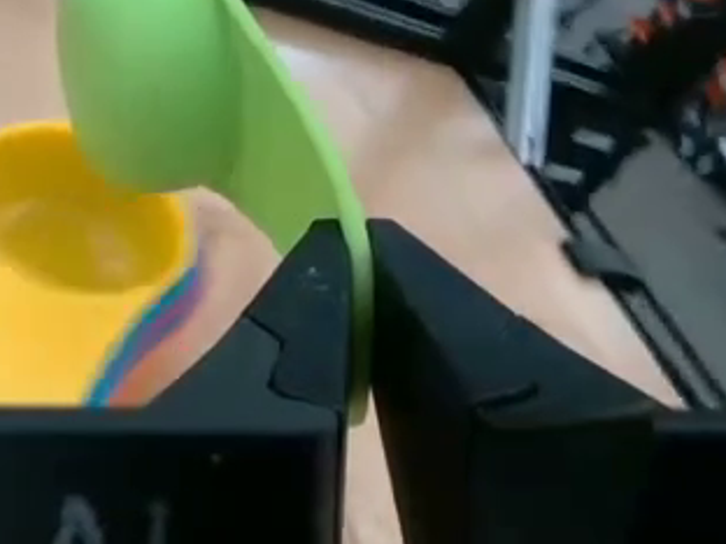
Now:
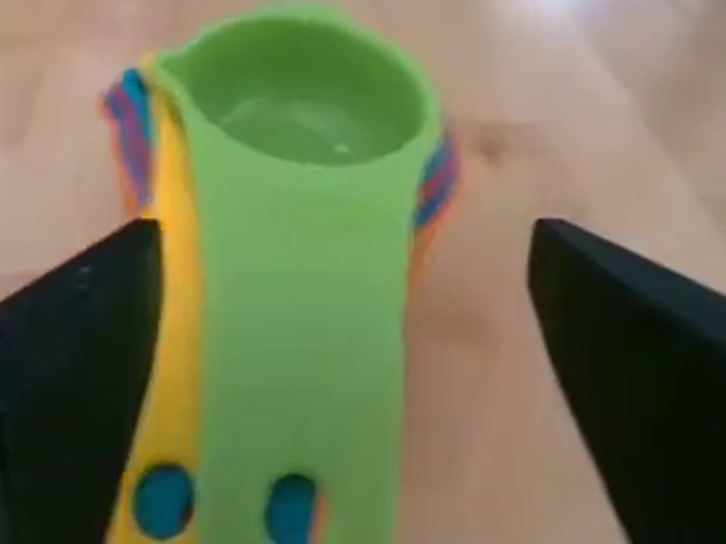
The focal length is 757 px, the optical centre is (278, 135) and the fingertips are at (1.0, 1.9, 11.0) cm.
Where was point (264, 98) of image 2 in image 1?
[44, 199]
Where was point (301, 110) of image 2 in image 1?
[78, 216]
